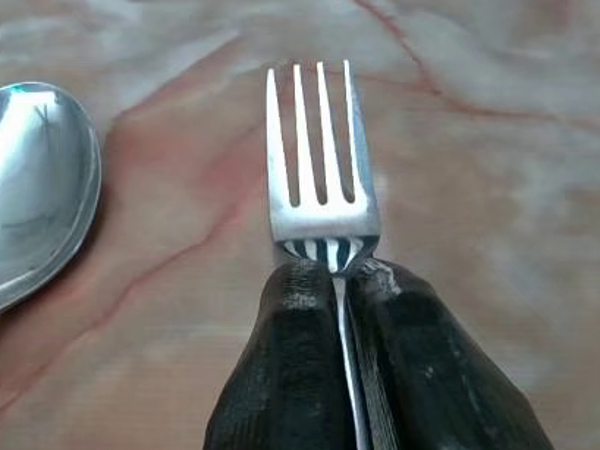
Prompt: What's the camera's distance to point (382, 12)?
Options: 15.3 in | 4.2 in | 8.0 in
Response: 8.0 in

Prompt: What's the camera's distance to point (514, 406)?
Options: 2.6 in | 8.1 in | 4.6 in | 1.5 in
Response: 2.6 in

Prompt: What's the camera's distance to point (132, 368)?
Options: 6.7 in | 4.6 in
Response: 4.6 in

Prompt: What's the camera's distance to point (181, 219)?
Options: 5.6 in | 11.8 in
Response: 5.6 in

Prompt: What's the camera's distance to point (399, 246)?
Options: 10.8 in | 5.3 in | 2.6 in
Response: 5.3 in

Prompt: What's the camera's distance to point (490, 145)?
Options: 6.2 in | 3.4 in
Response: 6.2 in

